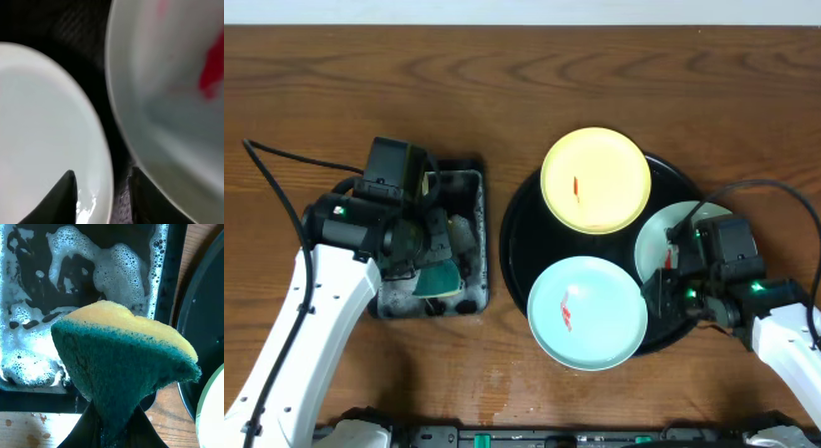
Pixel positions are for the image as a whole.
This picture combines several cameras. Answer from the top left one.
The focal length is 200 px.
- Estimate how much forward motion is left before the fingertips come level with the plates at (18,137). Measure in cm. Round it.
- roughly 6 centimetres
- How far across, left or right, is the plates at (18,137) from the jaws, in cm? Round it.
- left 6 centimetres
